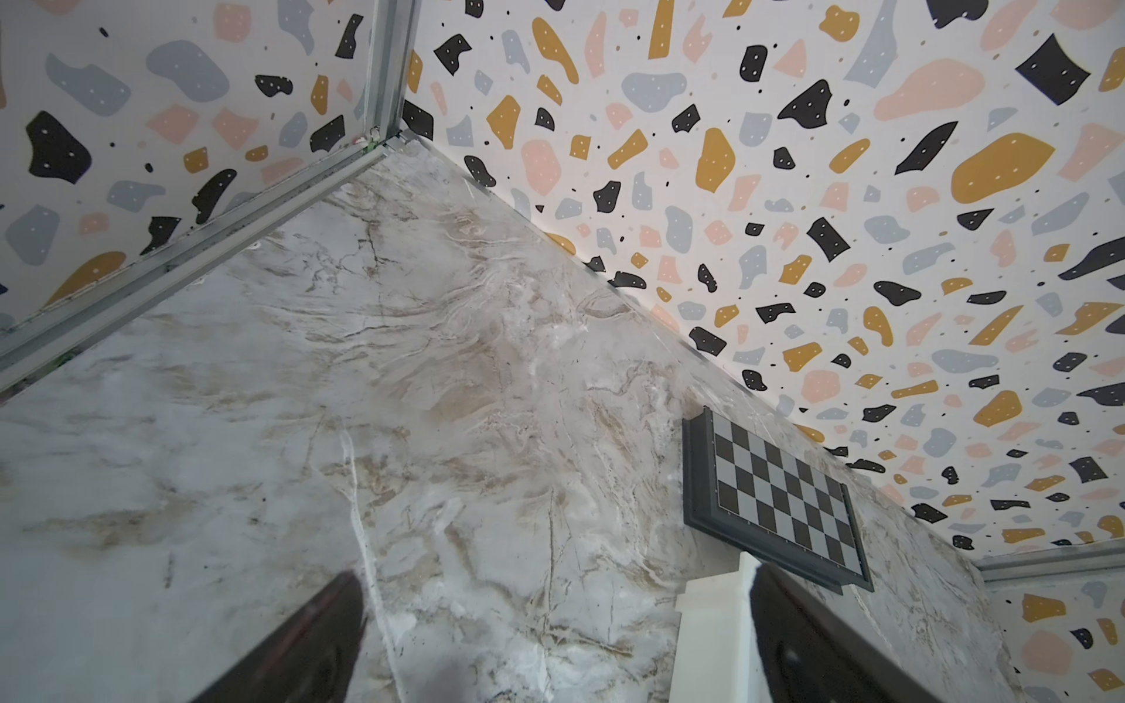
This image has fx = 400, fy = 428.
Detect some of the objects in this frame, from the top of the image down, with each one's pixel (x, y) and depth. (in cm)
black checkered board: [759, 482], 44.5 cm
white plastic container: [717, 659], 29.8 cm

